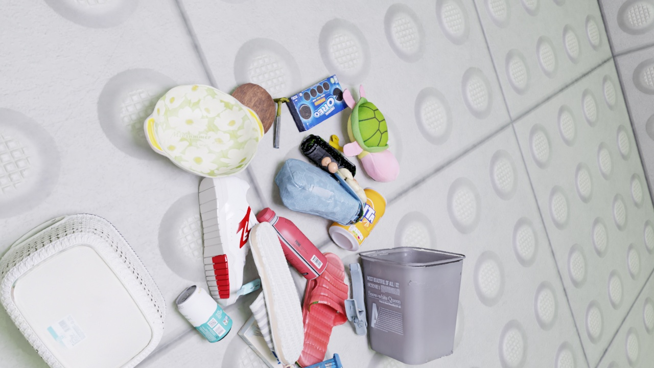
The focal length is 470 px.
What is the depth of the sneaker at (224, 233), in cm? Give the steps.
Opposite edges: (223, 177), (233, 303)
True size parallel to the image plane ≈ 23.5 cm
Size in the image = √((233 - 223)² + (303 - 177)²) = 126 px
Distance from the camera = focal length × true size / size in the image = 470 × 23.5 / 126 = 87.7 cm
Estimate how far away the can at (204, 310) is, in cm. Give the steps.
Opposite edges: (182, 291), (225, 336)
True size parallel to the image plane ≈ 11.0 cm
Size in the image = √((225 - 182)² + (336 - 291)²) = 62 px
Distance from the camera = focal length × true size / size in the image = 470 × 11.0 / 62 = 83.4 cm
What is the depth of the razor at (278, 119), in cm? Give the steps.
Opposite edges: (279, 98), (278, 148)
True size parallel to the image plane ≈ 10.5 cm
Size in the image = √((279 - 278)² + (148 - 98)²) = 50 px
Distance from the camera = focal length × true size / size in the image = 470 × 10.5 / 50 = 98.7 cm
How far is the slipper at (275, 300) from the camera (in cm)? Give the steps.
Opposite edges: (262, 222), (294, 362)
True size parallel to the image plane ≈ 27.1 cm
Size in the image = √((294 - 262)² + (362 - 222)²) = 144 px
Distance from the camera = focal length × true size / size in the image = 470 × 27.1 / 144 = 88.5 cm
